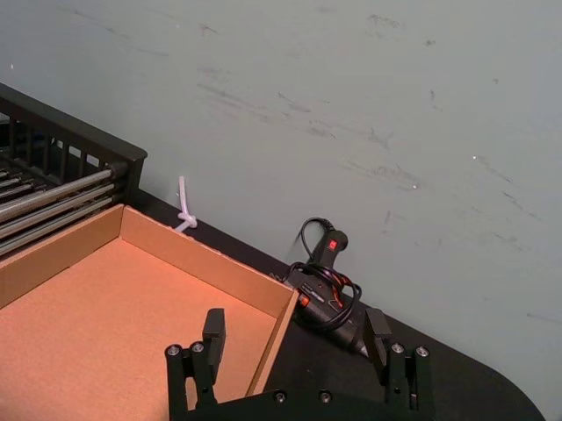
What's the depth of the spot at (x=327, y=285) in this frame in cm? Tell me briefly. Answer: Depth: 35.6 centimeters.
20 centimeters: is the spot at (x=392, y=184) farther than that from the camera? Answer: Yes.
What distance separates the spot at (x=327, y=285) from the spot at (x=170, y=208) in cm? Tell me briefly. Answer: Around 23.2 centimeters, point to point.
